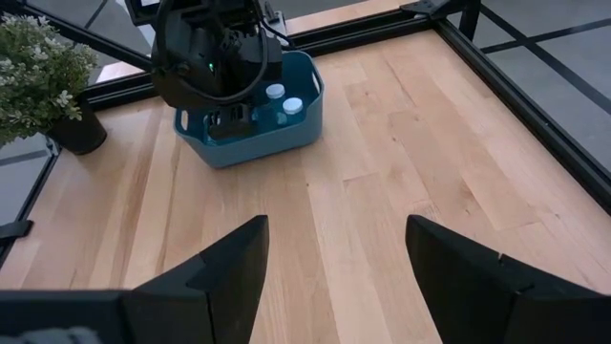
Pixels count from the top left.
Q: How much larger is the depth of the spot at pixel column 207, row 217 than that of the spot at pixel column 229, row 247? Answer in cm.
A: 32.1 cm
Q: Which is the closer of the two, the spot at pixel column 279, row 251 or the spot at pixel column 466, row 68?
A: The spot at pixel column 279, row 251
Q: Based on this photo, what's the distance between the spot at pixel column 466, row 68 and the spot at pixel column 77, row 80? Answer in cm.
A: 59.5 cm
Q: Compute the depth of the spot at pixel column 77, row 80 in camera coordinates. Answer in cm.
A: 44.1 cm
